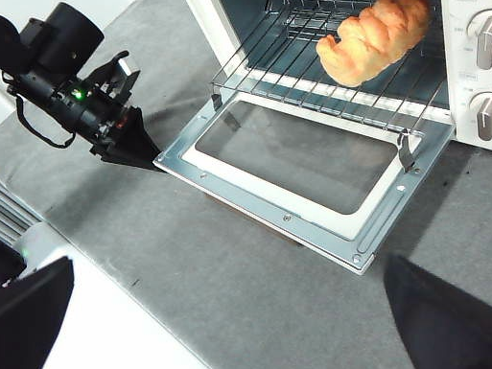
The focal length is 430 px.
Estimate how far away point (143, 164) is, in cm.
52.8
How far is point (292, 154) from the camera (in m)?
0.506
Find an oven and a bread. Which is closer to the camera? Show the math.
Oven: at (320, 158), depth ~ 48.6 cm
Bread: at (386, 29), depth ~ 38.8 cm
Depths: 38.8 < 48.6
Closer: bread
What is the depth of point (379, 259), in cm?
38.7
